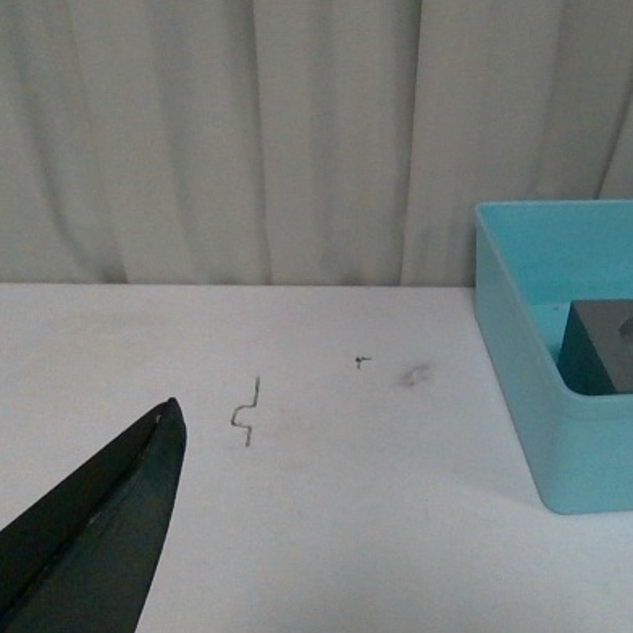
- What tool-frame translation puts the tip on the box near 604,452? Give it in inches.
- Right 4.7 inches, then down 7.7 inches, then forward 7.2 inches.
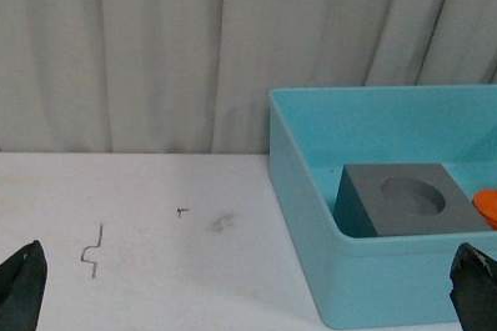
- What tool-frame translation puts the tip on the box near 370,282? Give it in inches.
- Right 4.7 inches, then down 7.7 inches, then forward 7.2 inches.
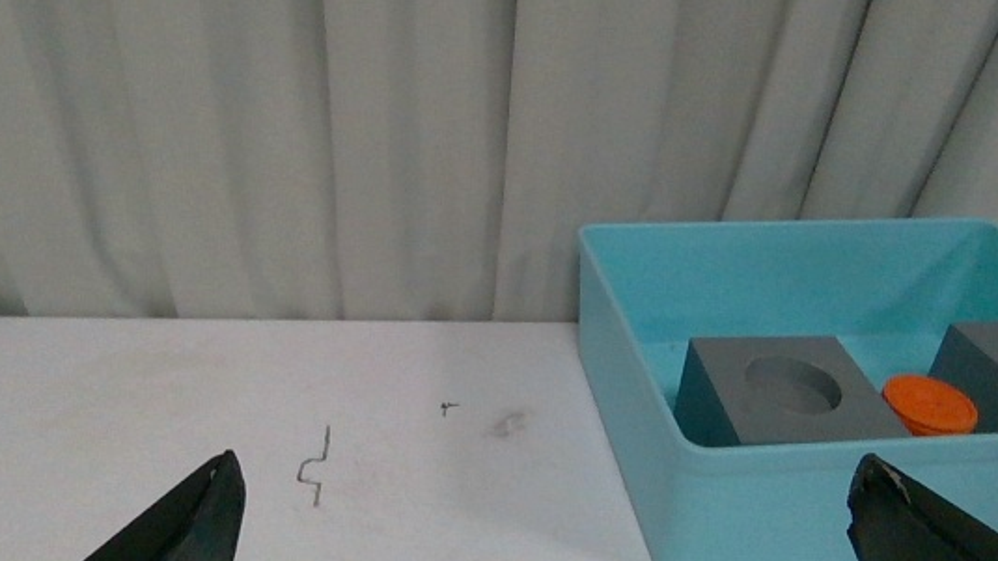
- What tool-frame translation puts the tip on the box near 728,513? Give it in inches.
- Right 4.7 inches, then down 7.7 inches, then forward 7.2 inches.
